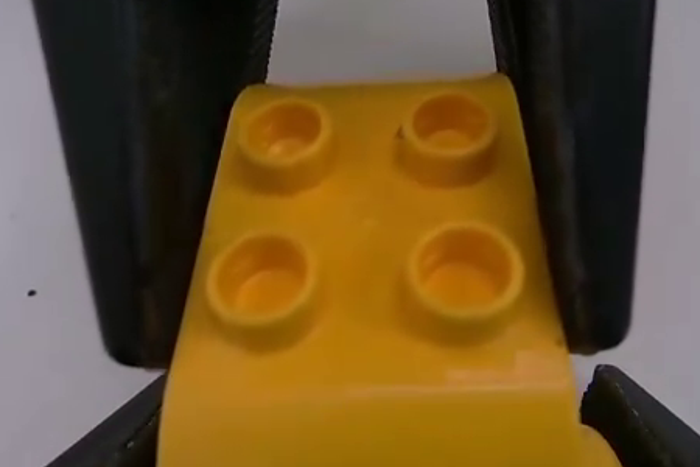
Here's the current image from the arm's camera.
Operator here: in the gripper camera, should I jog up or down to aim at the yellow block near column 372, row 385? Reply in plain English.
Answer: Up, in the camera frame.
